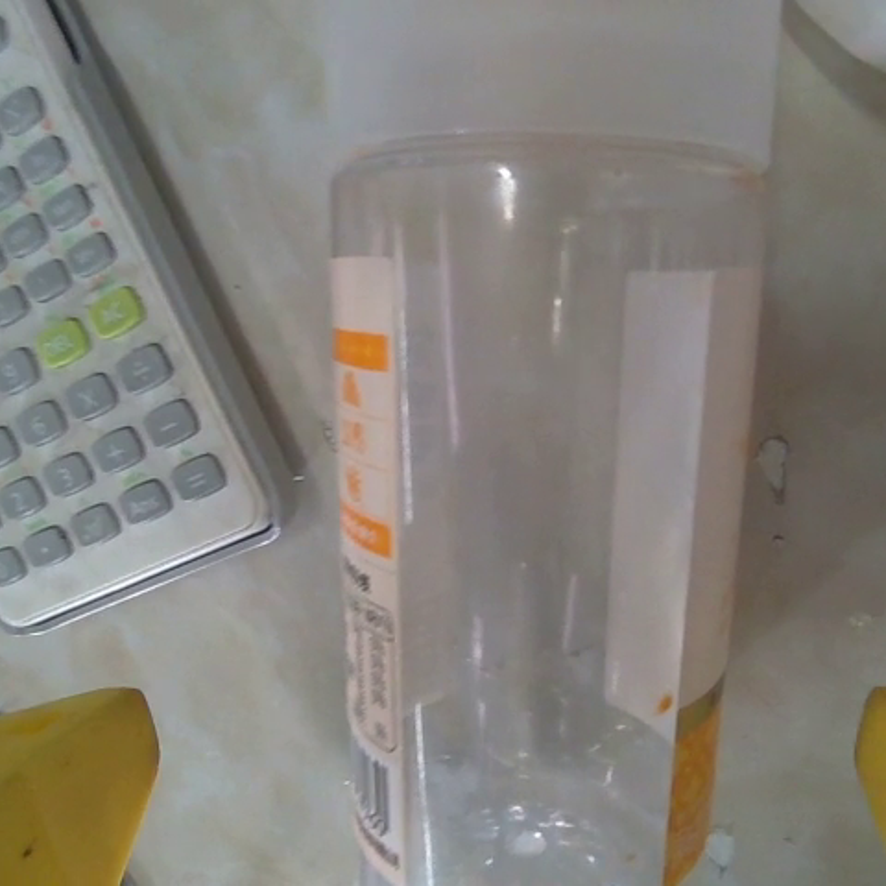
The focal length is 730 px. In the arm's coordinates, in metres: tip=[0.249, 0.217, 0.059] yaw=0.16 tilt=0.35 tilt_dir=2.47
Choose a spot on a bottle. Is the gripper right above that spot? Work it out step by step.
Bottle: at (549, 192)
Spot straight below the gripper: (507, 725)
Error right in the image ≈ 0.003 m
Error up in the image ≈ 0.065 m
Image right, in the arm's axes = (cos(yaw), sin(yaw)) = (cos(0.16), sin(0.16)) = (0.987, 0.159)
Image up, in the arm's axes = (-sin(yaw), cos(yaw)) = (-0.159, 0.987)
Move = error right × image right + error up × image up = 0.003 × (0.987, 0.159) + 0.065 × (-0.159, 0.987) = (-0.007, 0.065) m
New position = tip + move = (0.249, 0.217) + (-0.007, 0.065) = (0.242, 0.282) m
Length of the move = √((-0.007)² + 0.065²) = 0.065 m
Lined up (within 0.02 m)? 0.065 ≥ 0.02, so no
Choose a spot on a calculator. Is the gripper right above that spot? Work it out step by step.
Calculator: at (98, 460)
Spot straight below the gripper: (507, 725)
Error right in the image ≈ -0.093 m
Error up in the image ≈ 0.023 m
Image right, in the arm's axes = (cos(yaw), sin(yaw)) = (cos(0.16), sin(0.16)) = (0.987, 0.159)
Image up, in the arm's axes = (-sin(yaw), cos(yaw)) = (-0.159, 0.987)
Move = error right × image right + error up × image up = -0.093 × (0.987, 0.159) + 0.023 × (-0.159, 0.987) = (-0.095, 0.008) m
New position = tip + move = (0.249, 0.217) + (-0.095, 0.008) = (0.154, 0.225) m
Length of the move = √((-0.095)² + 0.008²) = 0.095 m
Lined up (within 0.02 m)? 0.095 ≥ 0.02, so no
